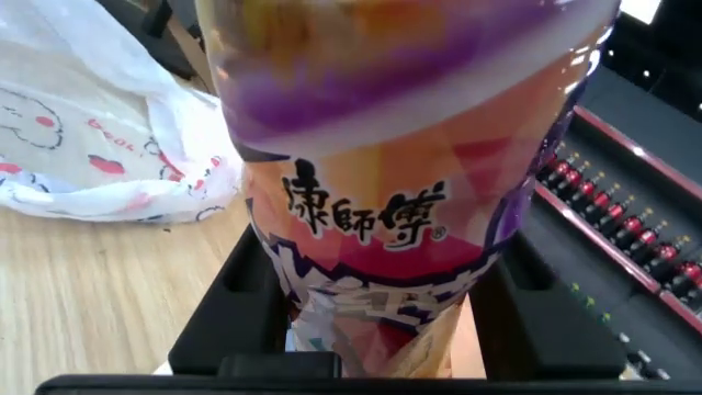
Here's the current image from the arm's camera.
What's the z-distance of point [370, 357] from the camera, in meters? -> About 0.090 m.
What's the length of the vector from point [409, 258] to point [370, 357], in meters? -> About 0.035 m.
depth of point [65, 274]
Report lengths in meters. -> About 0.214 m.
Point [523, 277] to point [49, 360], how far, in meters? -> About 0.220 m.
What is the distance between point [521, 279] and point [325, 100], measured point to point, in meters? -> About 0.066 m.
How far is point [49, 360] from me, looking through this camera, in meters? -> About 0.177 m.
